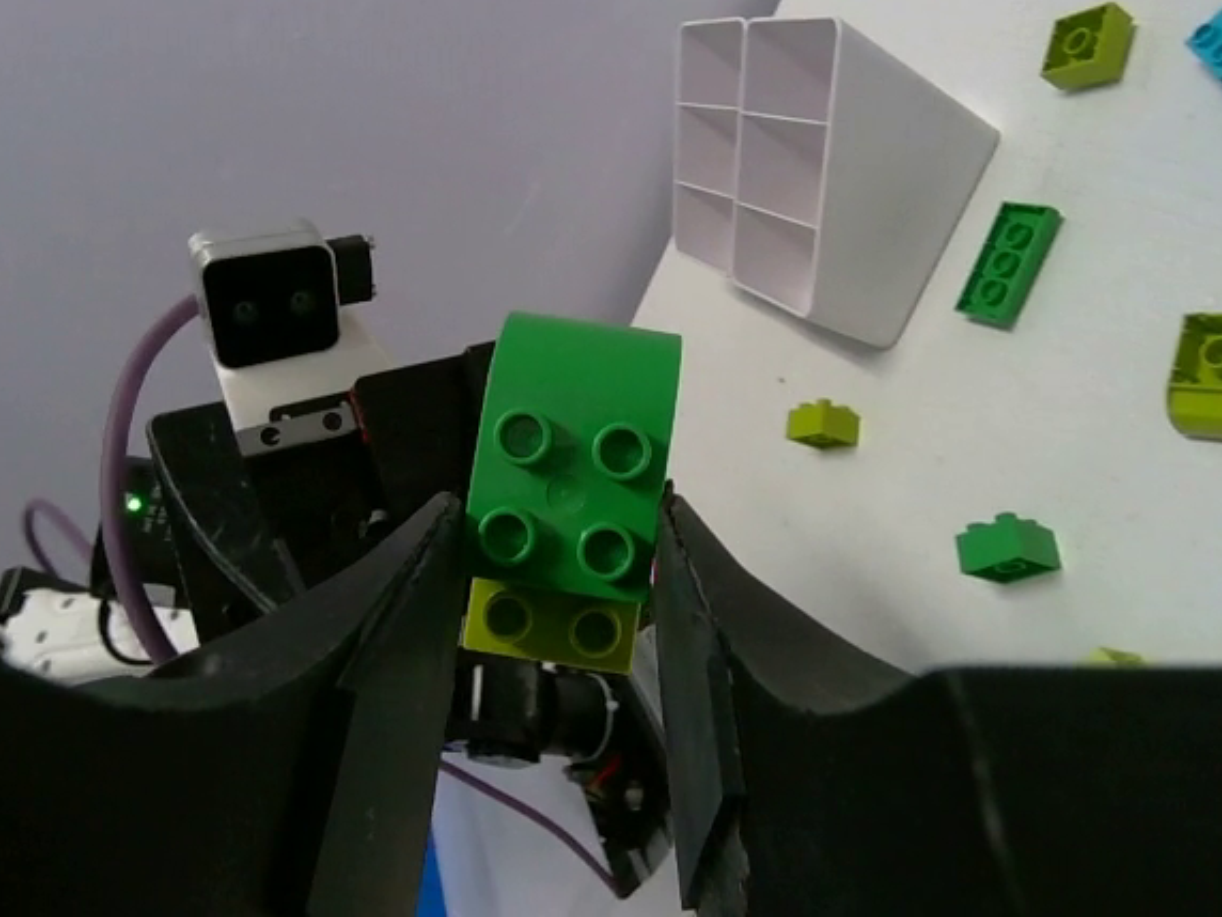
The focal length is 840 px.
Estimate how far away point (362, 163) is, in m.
0.725
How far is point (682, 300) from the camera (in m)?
0.753
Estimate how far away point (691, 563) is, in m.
0.106
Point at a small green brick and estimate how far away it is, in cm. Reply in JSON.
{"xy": [1090, 41], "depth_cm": 42.1}
